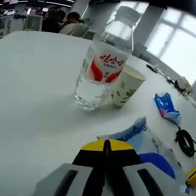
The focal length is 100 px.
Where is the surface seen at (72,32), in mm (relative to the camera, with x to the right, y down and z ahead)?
(-490, -1191, 1529)

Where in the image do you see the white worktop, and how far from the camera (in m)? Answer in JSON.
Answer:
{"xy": [17, 94], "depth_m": 0.138}

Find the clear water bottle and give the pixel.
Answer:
(101, 67)

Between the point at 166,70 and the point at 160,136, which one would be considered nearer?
the point at 160,136

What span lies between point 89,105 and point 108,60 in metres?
0.087

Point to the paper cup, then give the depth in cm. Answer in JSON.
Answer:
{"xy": [126, 85], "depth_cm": 17.9}

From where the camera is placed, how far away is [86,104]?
17.2 centimetres

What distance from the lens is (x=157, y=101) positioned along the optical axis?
0.324 m

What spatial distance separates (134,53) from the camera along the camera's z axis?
1.928 meters

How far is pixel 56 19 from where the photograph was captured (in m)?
1.304

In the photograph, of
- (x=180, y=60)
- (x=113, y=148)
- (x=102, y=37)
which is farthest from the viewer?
(x=180, y=60)

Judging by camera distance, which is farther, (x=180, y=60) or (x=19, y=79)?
(x=180, y=60)

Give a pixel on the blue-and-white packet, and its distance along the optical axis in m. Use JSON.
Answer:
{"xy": [147, 144], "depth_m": 0.149}

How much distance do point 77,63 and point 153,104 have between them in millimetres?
292

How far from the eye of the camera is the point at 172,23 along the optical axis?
155.0 cm

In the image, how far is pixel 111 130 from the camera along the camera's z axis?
163mm

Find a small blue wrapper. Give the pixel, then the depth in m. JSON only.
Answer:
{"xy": [167, 108], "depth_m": 0.297}

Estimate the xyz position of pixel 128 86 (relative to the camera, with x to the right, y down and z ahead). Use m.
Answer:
(0.057, -0.021, 0.180)

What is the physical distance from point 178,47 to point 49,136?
282.1 cm

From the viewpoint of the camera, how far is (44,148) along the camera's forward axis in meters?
0.100

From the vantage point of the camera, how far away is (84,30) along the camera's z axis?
68.71 inches

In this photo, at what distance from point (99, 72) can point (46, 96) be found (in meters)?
0.105
